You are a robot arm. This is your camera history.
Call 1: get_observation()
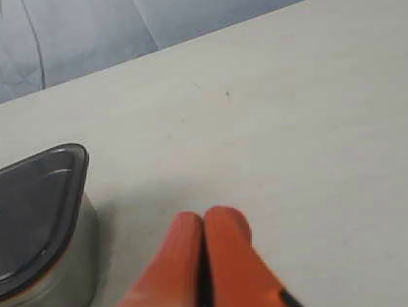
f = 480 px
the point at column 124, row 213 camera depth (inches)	17
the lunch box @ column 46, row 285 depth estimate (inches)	13
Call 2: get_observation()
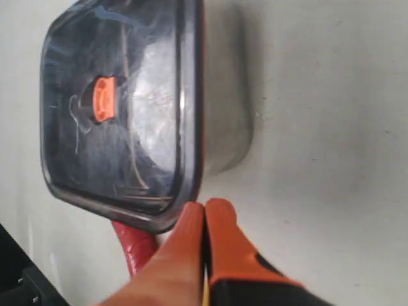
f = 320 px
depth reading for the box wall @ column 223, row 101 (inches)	8
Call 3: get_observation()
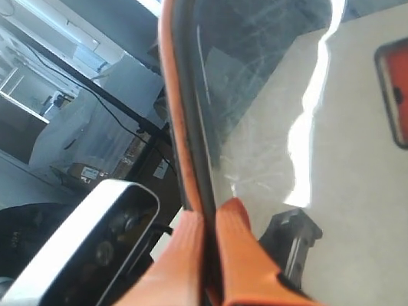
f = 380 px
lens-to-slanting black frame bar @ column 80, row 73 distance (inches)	57
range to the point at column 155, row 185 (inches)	73
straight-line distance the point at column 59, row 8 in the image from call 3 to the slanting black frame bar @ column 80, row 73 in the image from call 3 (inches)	90
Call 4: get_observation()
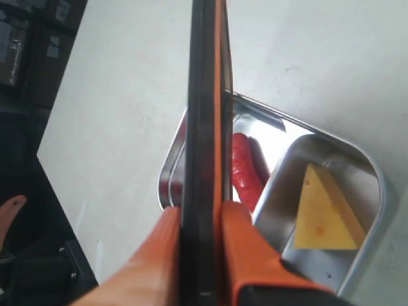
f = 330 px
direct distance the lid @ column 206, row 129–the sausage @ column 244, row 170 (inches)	9
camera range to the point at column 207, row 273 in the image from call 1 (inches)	4
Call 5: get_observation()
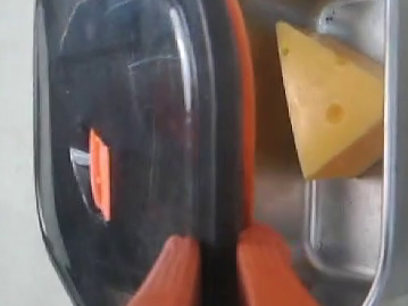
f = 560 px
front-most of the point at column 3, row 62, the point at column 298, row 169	point at column 298, row 169
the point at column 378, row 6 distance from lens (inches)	9
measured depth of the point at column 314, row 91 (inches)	8
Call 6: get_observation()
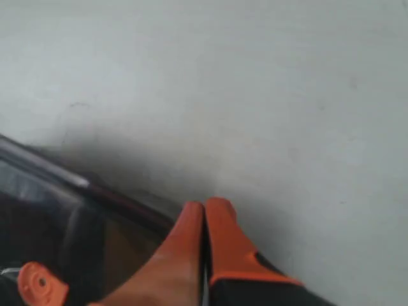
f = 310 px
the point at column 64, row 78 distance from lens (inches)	10
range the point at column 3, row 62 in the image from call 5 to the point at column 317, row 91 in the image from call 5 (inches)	18
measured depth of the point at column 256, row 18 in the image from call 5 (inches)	9
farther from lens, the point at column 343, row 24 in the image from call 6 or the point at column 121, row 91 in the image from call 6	point at column 121, row 91 in the image from call 6
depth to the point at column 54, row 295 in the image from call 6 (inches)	8
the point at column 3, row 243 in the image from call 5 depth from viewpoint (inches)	21
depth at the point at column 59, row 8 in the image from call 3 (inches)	132
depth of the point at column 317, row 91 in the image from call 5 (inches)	8
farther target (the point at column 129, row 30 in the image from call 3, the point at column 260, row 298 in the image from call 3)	point at column 129, row 30 in the image from call 3
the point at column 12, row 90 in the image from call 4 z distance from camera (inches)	66
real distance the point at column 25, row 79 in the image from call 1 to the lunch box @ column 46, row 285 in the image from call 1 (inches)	21
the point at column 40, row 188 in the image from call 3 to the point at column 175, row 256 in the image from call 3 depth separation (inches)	76
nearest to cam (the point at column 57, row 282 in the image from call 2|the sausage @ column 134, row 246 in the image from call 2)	sausage @ column 134, row 246 in the image from call 2
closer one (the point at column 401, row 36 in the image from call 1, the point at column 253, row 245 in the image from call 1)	point at column 253, row 245 in the image from call 1
